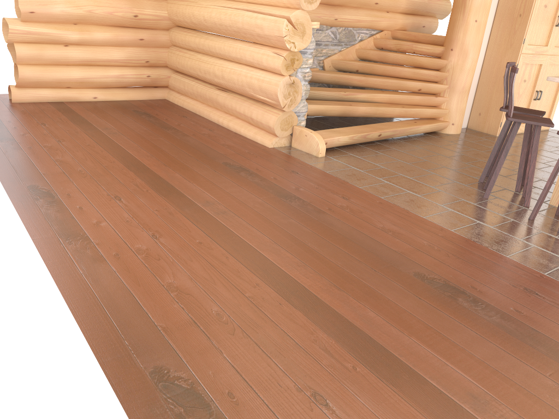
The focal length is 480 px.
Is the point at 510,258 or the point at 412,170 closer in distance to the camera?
the point at 510,258

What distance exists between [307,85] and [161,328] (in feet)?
13.9

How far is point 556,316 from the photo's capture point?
3073mm

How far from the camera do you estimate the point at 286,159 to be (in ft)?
18.6

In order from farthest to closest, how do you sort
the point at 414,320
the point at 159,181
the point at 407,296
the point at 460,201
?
the point at 460,201 → the point at 159,181 → the point at 407,296 → the point at 414,320

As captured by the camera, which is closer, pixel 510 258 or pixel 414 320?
pixel 414 320

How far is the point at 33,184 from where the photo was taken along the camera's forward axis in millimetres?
4232

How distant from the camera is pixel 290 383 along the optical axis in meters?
2.30

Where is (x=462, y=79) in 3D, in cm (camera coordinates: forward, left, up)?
(757, -286, 204)

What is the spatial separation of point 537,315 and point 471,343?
66 centimetres

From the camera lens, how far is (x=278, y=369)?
239 centimetres

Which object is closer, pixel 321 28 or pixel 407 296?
pixel 407 296

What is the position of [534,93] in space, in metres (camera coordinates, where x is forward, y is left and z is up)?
(8.21, -4.32, 1.98)

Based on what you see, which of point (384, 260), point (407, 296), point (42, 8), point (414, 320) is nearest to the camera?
point (414, 320)

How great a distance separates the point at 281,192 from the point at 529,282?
2231mm

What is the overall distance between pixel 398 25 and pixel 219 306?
6.96 m

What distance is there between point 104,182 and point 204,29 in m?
3.47

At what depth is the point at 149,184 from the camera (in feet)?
14.8

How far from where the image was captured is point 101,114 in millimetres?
6816

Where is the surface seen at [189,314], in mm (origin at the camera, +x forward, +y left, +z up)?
(2725, 505, -592)

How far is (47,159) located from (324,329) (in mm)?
3560

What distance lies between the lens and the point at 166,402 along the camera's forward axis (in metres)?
2.12

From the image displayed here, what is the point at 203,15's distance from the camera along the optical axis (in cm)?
671
